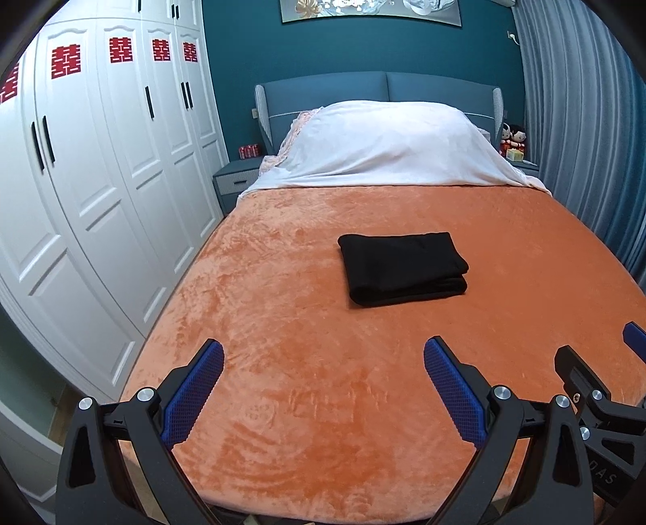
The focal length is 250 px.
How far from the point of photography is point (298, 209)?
96.4 cm

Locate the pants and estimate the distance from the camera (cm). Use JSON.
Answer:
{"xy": [403, 268], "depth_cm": 56.1}

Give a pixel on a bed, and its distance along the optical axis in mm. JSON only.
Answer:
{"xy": [307, 404], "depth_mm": 379}

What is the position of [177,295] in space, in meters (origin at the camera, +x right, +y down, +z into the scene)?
(-0.429, 0.069, 0.631)

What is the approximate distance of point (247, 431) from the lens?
0.338 meters

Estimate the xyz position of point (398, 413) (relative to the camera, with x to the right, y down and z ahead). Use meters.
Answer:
(0.117, 0.228, 0.344)

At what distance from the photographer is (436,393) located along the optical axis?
1.177 ft

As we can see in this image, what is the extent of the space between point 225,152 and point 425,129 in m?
1.756

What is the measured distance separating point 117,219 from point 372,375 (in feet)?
4.141

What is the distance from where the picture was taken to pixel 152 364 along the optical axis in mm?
446

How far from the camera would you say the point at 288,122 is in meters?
1.601

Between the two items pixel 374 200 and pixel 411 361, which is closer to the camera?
pixel 411 361

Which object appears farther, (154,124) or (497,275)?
(154,124)

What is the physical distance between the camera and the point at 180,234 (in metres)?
1.418

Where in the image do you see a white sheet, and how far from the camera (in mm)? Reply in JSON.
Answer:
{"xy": [388, 145], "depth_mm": 1059}

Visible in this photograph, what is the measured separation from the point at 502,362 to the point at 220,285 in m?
0.703

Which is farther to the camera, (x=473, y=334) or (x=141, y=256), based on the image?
(x=141, y=256)

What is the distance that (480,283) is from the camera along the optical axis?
54.7 cm

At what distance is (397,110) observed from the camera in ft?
3.593

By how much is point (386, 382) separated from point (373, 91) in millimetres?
1851
